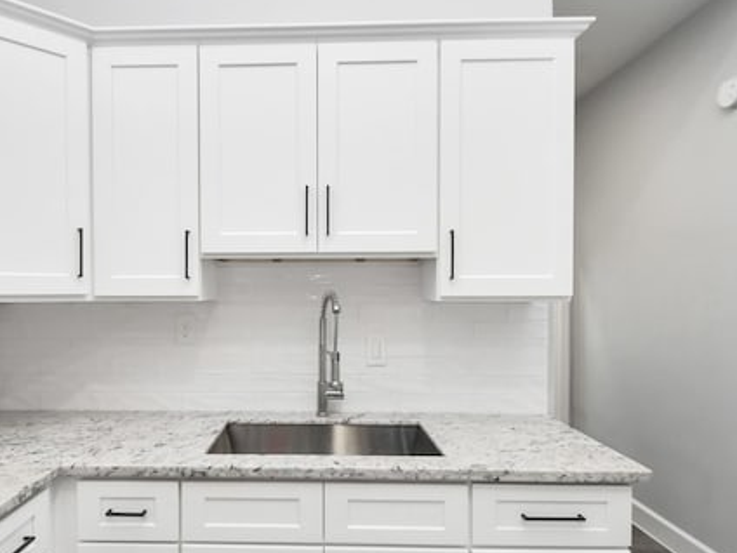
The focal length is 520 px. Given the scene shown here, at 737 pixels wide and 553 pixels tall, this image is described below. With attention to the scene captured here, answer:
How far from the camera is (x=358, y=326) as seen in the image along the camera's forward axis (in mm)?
2158

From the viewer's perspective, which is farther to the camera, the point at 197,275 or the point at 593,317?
the point at 593,317

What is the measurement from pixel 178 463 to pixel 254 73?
133 centimetres

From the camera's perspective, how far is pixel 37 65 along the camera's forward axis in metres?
1.63

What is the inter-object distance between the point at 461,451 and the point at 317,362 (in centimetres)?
71

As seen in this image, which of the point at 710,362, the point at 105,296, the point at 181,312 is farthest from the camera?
the point at 710,362

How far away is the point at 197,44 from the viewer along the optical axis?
5.94ft

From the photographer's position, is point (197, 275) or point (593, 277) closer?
point (197, 275)

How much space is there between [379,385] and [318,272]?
531 millimetres

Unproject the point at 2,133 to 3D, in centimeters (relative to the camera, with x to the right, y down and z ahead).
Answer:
(-116, -46, 153)

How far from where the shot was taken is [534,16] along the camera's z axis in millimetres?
2239

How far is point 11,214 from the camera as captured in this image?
1552 mm

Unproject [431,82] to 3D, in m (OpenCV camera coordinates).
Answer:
(0.21, -0.67, 1.87)

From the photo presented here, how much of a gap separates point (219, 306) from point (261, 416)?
0.48 metres

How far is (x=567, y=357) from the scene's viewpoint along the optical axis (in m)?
4.42

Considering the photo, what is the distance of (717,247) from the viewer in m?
2.85

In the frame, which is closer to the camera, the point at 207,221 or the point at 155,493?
the point at 155,493

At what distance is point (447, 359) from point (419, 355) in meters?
0.11

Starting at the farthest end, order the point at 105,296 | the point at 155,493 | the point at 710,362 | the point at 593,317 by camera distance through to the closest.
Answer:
the point at 593,317 → the point at 710,362 → the point at 105,296 → the point at 155,493

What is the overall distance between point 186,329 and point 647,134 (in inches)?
118

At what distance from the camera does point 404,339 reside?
85.7 inches

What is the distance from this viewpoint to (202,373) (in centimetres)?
209

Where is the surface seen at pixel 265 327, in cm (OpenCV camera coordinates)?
(-44, 22, 213)
